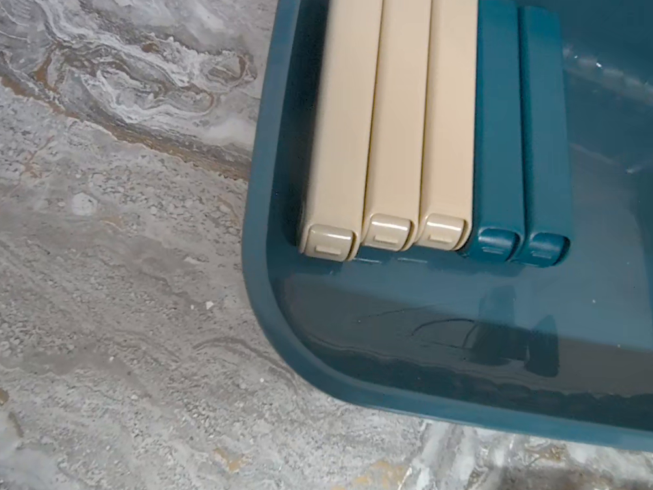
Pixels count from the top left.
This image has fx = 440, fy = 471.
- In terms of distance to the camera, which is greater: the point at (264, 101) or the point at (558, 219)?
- the point at (558, 219)
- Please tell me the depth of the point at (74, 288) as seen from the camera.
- 19.9 centimeters
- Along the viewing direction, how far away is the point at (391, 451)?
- 20.8 centimeters
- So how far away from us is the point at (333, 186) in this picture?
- 20.0 centimeters
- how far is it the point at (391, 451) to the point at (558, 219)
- 13.4 centimeters
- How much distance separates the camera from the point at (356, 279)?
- 22.3 centimeters
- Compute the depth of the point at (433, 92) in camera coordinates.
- 22.1 centimeters
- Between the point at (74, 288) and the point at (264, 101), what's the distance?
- 11.5 centimeters
